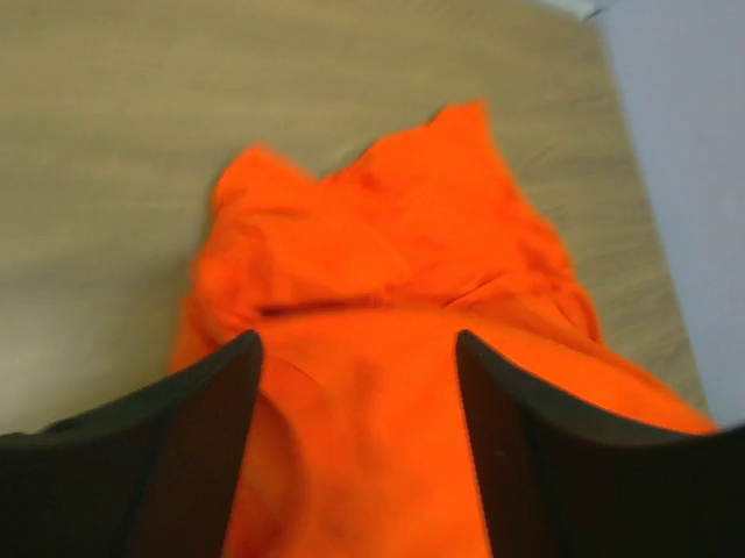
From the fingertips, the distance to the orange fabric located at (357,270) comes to 19 centimeters.
